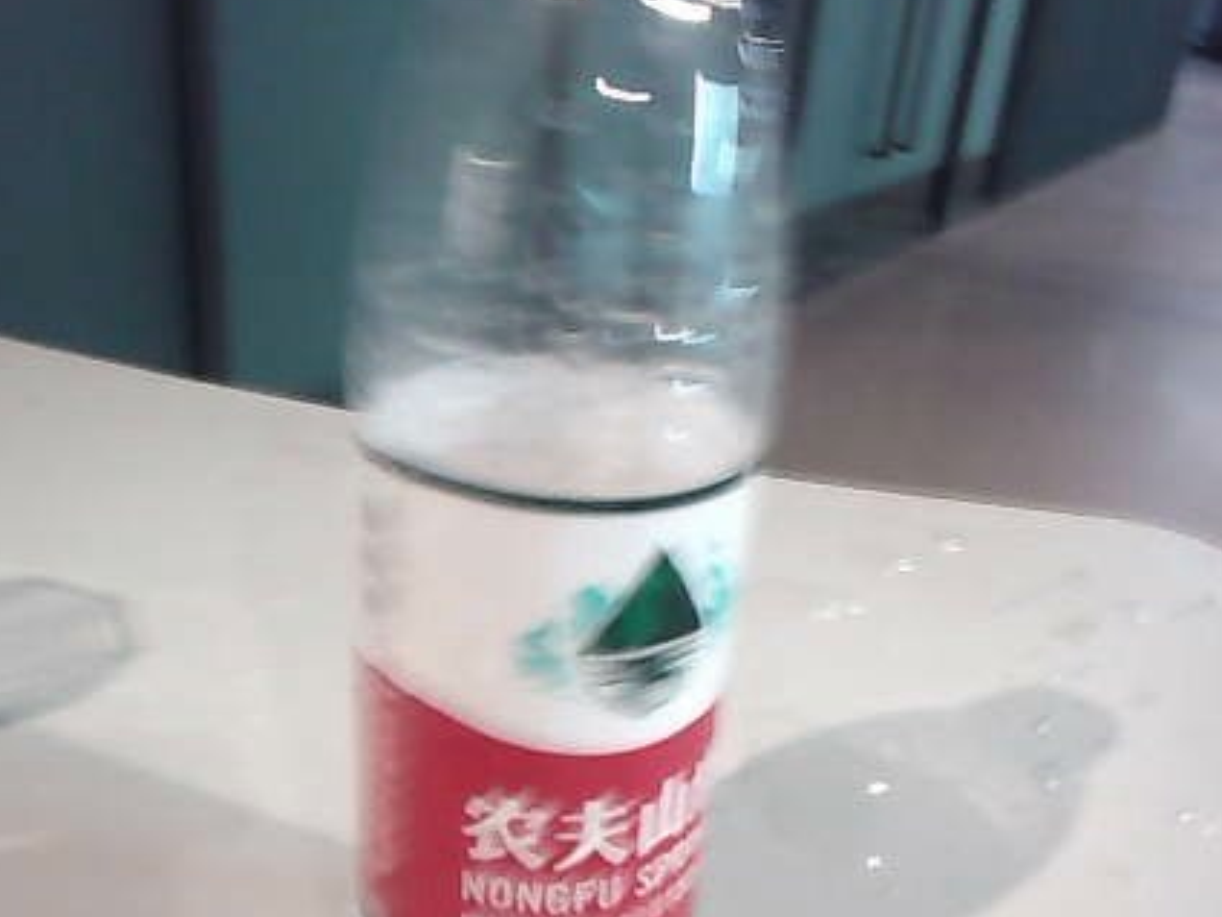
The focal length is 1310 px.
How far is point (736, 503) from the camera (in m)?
0.190
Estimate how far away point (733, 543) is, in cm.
19.3
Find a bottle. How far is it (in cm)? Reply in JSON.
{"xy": [563, 327], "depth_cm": 17.2}
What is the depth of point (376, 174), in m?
2.110
